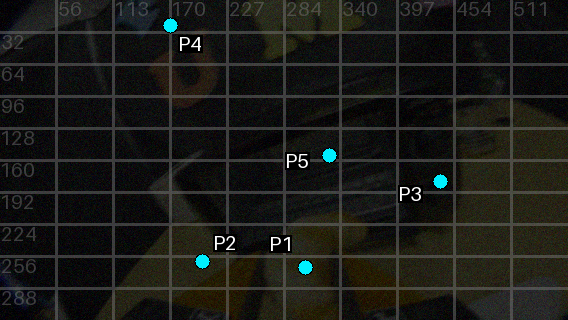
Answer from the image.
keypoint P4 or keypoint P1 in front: keypoint P1
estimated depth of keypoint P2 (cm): 37.6
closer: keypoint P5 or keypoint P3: keypoint P3
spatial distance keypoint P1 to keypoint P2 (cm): 35.3
